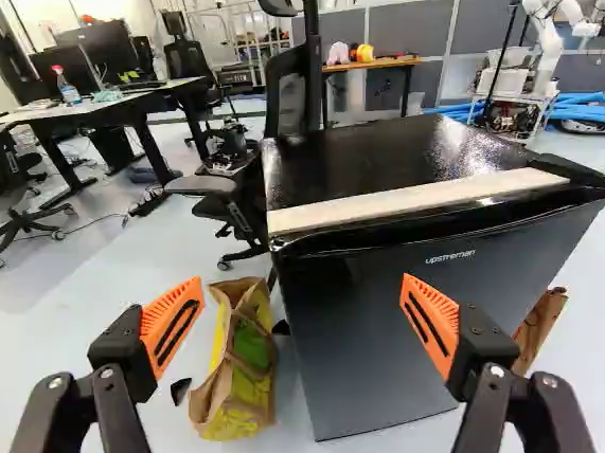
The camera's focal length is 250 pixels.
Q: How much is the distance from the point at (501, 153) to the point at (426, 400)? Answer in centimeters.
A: Somewhere around 64.3 centimeters.
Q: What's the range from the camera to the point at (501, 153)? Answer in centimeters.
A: About 42.3 centimeters from the camera.
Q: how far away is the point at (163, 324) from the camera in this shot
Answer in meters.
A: Its depth is about 0.131 meters.
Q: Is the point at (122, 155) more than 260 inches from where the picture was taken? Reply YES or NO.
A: NO
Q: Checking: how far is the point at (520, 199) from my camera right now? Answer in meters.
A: That's 0.323 meters.
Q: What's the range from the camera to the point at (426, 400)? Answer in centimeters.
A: The point at (426, 400) sits about 67.4 centimeters away.
